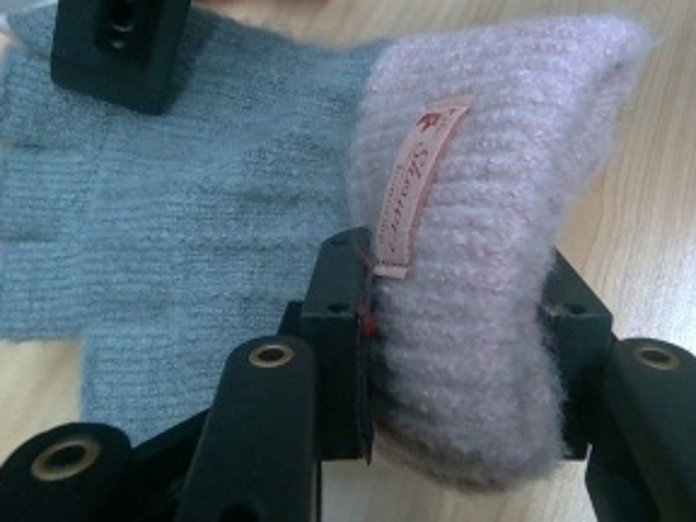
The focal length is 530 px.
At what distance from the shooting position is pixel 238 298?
0.356ft

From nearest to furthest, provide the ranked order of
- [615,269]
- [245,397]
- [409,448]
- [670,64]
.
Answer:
[245,397] → [409,448] → [615,269] → [670,64]

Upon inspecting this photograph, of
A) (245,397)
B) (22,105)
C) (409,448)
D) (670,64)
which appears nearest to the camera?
(245,397)

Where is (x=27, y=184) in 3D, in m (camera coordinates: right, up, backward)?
(-0.074, 0.018, -0.127)

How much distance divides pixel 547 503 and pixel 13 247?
15.0 cm

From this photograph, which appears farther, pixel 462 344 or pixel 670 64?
pixel 670 64

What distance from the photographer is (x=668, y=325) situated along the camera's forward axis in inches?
5.73

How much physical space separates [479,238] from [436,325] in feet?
0.05

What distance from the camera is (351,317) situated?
7.5 centimetres

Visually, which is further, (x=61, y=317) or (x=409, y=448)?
(x=61, y=317)

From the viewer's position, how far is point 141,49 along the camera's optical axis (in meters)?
0.12

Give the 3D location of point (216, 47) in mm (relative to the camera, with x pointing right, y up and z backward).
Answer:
(-33, 54, -135)

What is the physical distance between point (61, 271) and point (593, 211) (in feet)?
0.50

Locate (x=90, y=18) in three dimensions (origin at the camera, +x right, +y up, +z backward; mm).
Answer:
(-54, 51, -114)

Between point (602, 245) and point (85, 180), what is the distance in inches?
5.82

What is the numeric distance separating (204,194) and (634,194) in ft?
0.44

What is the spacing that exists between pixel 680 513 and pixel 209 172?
0.357ft

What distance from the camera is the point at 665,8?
0.631ft

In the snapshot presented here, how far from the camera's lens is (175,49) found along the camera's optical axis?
0.12 metres

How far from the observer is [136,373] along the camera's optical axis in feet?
0.36

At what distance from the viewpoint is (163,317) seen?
112mm

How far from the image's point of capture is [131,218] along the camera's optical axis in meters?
0.12

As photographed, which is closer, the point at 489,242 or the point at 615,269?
the point at 489,242
